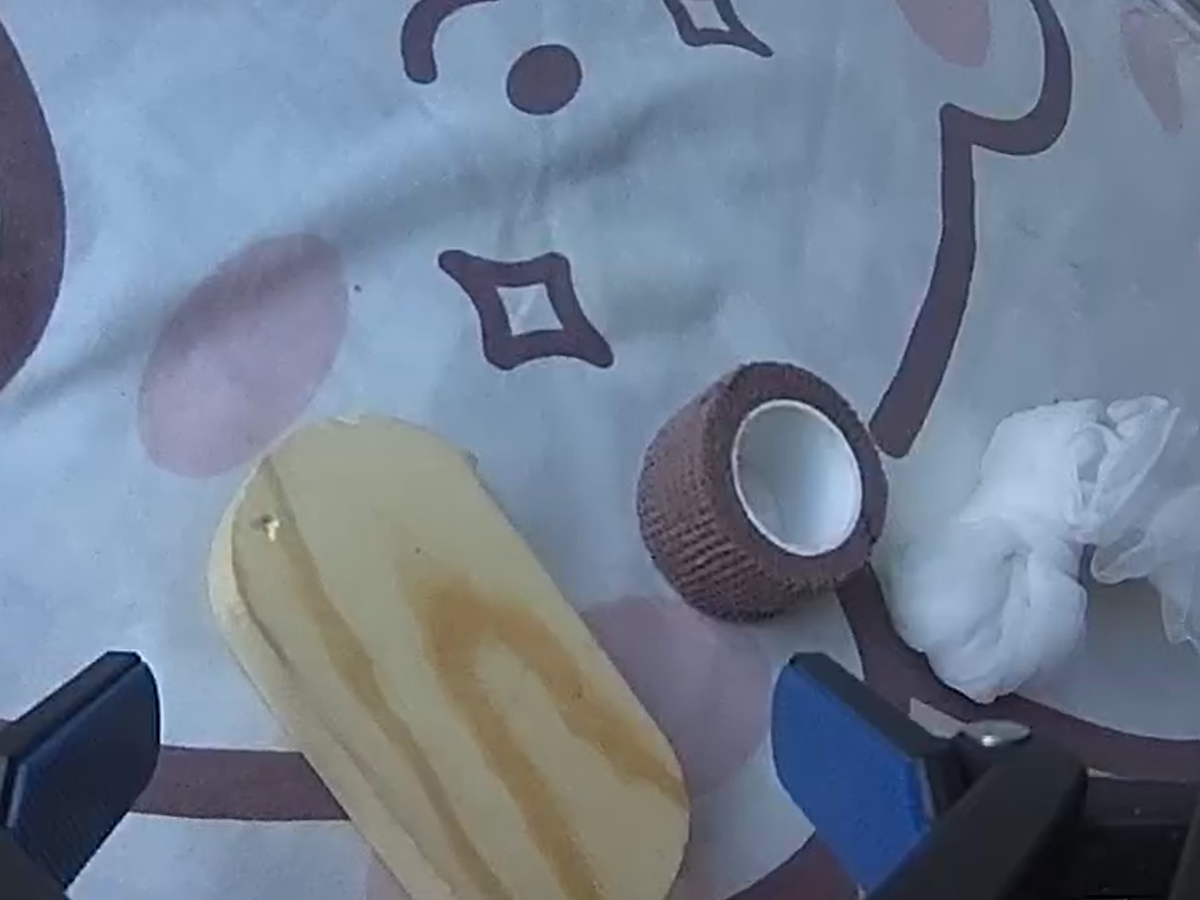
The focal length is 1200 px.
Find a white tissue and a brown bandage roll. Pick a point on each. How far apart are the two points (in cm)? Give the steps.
White tissue: pixel (1077, 474), depth ≈ 22.5 cm
Brown bandage roll: pixel (768, 482), depth ≈ 21.6 cm
Gap across the image ≈ 7.1 cm
Depth gap = 22.5 - 21.6 = 0.9 cm
Distance = sqrt(gap across the image^2 + depth gap^2) = sqrt(7.1^2 + 0.9^2) = 7.2 cm
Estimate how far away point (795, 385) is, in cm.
21.9
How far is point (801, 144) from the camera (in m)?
0.28
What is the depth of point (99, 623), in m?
0.18
